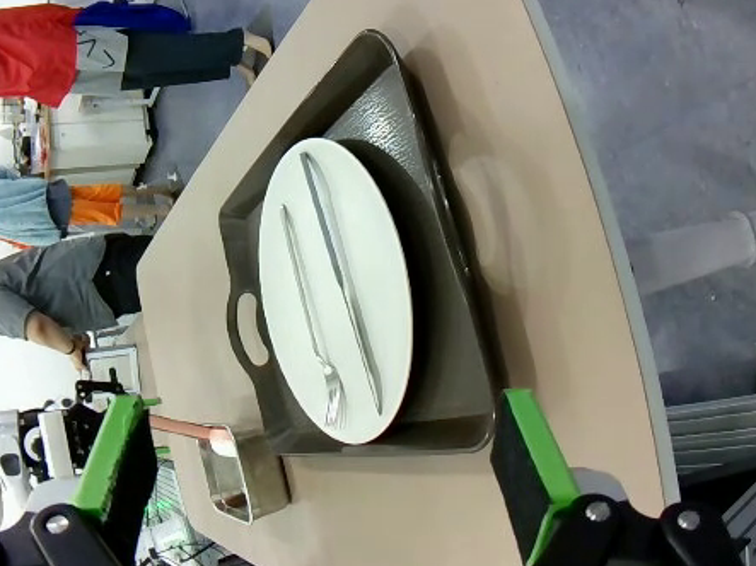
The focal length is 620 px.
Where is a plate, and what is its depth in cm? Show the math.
Pixel: (335, 285)
Edge pixels: (312, 138), (360, 444)
Size in the image = √((360 − 312)² + (444 − 138)²) = 310 px
Real size ≈ 25.7 cm
Distance = focal length × real size ÷ size in the image = 620 × 25.7 ÷ 310 = 51.4 cm
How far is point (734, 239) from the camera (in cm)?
67.9
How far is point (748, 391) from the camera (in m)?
0.972
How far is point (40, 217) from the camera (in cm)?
347.2
